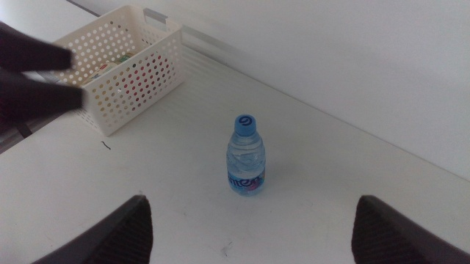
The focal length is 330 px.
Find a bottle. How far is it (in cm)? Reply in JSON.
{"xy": [245, 149], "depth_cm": 50.3}
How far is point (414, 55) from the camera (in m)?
0.517
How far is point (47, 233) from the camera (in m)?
0.544
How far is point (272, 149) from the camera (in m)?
0.655
